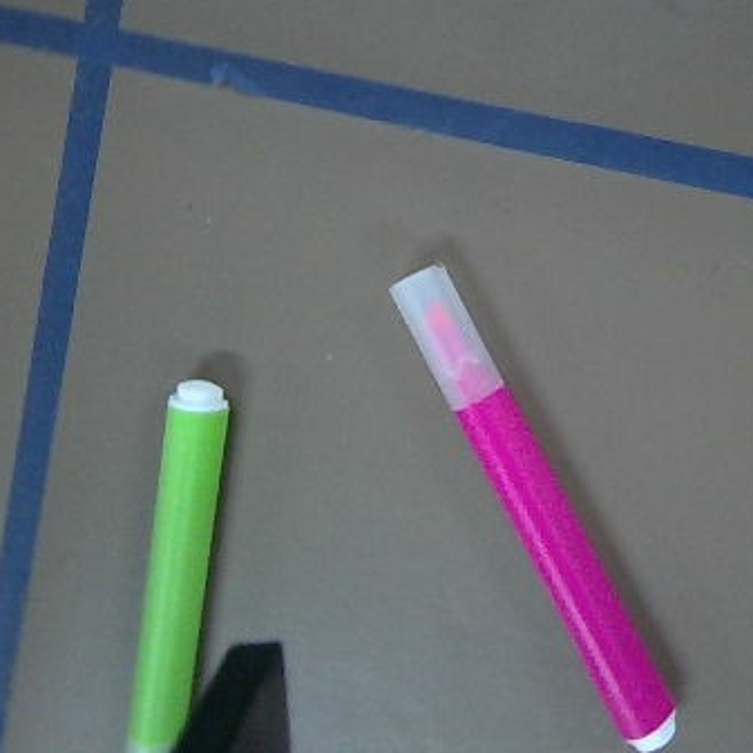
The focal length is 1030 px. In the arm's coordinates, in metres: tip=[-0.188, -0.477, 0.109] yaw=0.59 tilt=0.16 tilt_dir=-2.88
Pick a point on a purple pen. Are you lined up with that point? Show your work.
Purple pen: pixel (620, 666)
Going straight down, the gripper lands at: (628, 503)
Offset right in the image: about -0.003 m
Offset up in the image: about -0.038 m
Image right, in the arm's axes = (cos(yaw), sin(yaw)) = (cos(0.59), sin(0.59)) = (0.831, 0.556)
Image up, in the arm's axes = (-sin(yaw), cos(yaw)) = (-0.556, 0.831)
Move = offset right * image right + offset up * image up = -0.003 * (0.831, 0.556) + (-0.038) * (-0.556, 0.831) = (0.019, -0.033) m
Goal = tip + move = (-0.188, -0.477) + (0.019, -0.033) = (-0.169, -0.510) m
Length of the move = sqrt(0.019^2 + (-0.033)^2) = 0.038 m
Lined up (within 0.02 m)? 0.038 >= 0.02, so no
